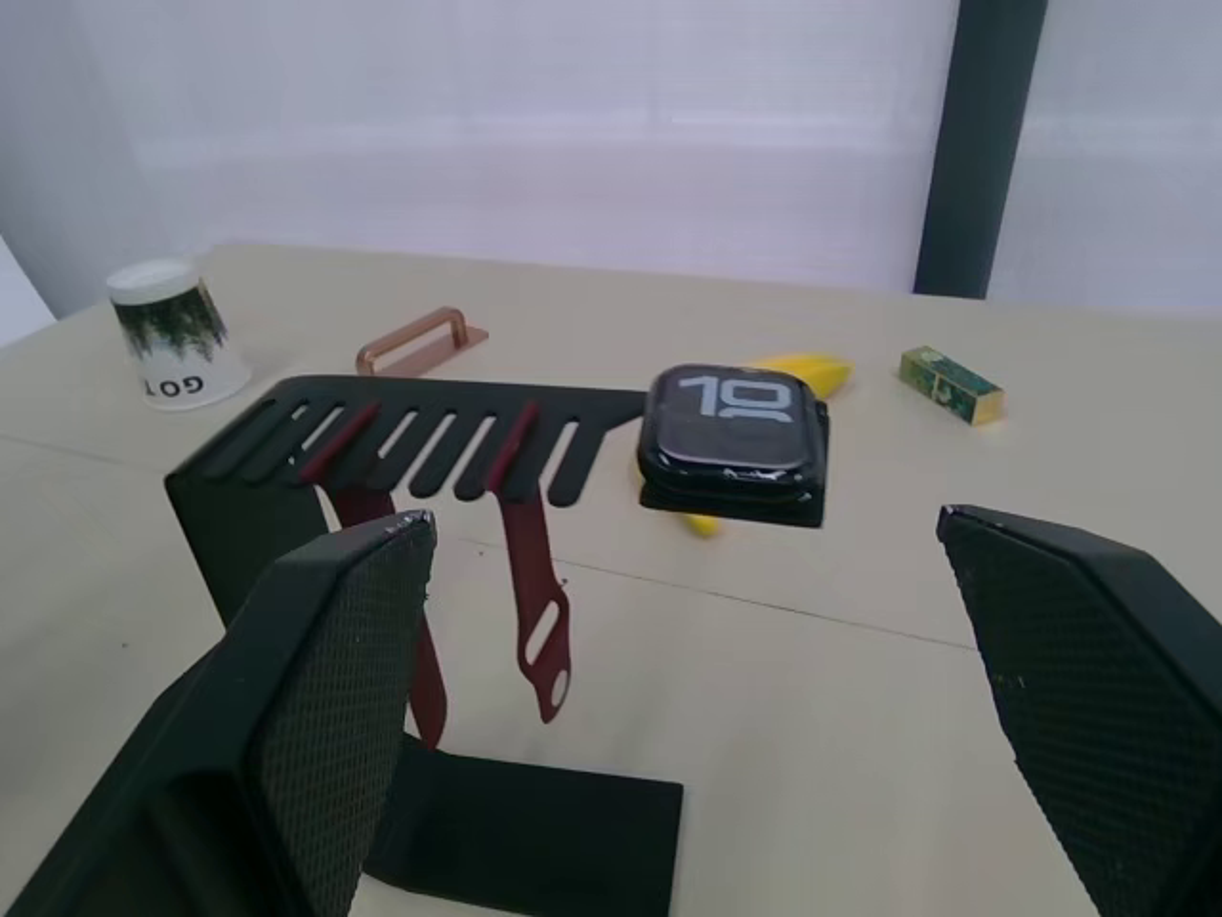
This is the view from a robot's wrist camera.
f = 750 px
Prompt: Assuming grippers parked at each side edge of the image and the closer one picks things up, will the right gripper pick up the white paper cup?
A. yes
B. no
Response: B

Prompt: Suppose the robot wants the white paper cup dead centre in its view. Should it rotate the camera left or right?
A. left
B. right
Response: A

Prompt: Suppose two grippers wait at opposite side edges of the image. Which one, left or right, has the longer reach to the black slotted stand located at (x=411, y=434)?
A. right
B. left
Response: A

